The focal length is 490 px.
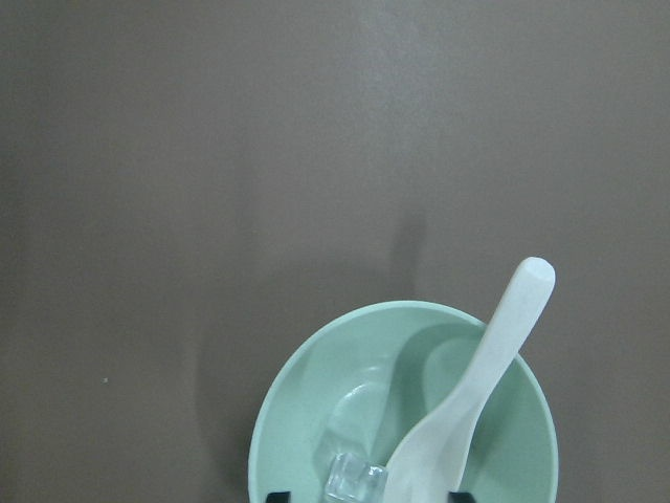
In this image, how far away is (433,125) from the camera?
28.7 cm

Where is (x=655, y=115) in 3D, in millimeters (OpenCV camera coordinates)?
(212, -92, 320)

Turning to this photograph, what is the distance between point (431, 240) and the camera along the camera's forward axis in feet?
0.908

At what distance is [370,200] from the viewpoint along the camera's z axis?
0.273 metres

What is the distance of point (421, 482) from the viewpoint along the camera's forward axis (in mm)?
235

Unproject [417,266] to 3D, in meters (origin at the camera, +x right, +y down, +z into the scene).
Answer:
(0.046, 0.007, 0.273)

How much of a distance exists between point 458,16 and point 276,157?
148 mm

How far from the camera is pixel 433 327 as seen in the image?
232 millimetres

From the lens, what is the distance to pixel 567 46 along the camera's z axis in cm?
31.5

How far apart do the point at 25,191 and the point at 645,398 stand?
14.16 inches

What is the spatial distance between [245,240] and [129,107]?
0.304ft

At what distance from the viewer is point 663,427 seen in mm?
286

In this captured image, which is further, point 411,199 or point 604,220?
point 604,220

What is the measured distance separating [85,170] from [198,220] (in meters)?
0.061

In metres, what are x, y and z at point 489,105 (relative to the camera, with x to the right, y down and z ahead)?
(0.094, -0.091, 0.297)

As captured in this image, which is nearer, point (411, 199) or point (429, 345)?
point (429, 345)

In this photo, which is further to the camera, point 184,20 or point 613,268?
point 613,268

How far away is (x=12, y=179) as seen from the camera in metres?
0.240

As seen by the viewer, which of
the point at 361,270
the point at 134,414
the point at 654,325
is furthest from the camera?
the point at 654,325

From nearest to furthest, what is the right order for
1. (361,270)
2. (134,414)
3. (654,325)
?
(134,414) → (361,270) → (654,325)

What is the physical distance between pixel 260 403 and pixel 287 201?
0.106 m

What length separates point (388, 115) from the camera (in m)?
0.283

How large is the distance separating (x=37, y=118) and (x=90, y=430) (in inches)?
6.18
